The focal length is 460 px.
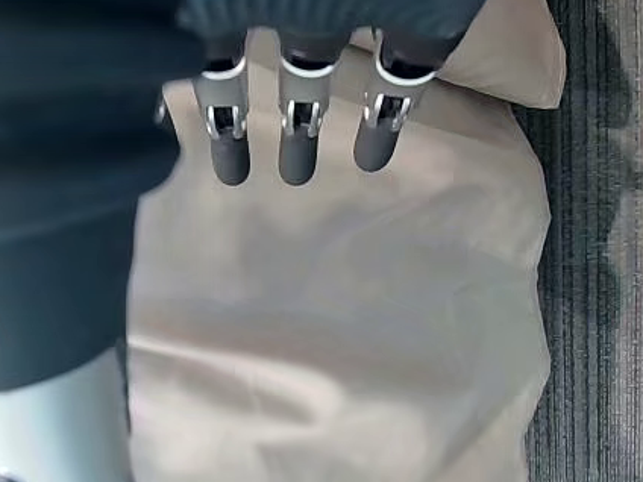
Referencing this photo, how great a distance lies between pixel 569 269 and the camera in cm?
53.9

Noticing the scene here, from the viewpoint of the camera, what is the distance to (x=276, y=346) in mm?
231

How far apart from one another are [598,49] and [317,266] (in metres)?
0.44

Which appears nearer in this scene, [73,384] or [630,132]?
[73,384]

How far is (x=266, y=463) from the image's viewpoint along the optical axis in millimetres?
220

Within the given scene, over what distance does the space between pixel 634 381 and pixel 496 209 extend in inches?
11.99

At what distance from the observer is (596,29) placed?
1.722ft

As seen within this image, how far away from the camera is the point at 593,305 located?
529 millimetres

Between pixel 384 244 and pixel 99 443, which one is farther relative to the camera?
pixel 384 244

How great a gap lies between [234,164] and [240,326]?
0.09 meters

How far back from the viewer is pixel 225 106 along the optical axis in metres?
0.14

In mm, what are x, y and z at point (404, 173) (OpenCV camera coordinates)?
(52, -42, 308)

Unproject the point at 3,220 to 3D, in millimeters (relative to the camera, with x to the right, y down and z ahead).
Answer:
(-32, -2, 44)

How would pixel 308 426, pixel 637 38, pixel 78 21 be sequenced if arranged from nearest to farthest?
1. pixel 78 21
2. pixel 308 426
3. pixel 637 38

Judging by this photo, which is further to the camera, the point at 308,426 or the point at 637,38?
the point at 637,38

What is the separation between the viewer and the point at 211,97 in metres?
0.14

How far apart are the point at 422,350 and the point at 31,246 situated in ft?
0.89

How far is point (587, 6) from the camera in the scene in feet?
1.74

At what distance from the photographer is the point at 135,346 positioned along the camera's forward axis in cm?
20.4

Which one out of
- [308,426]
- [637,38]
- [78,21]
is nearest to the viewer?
[78,21]

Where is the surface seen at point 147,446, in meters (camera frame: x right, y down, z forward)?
(-0.081, 0.096, 0.199)

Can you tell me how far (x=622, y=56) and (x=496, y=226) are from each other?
28.3 centimetres

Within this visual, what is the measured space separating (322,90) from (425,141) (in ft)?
0.60
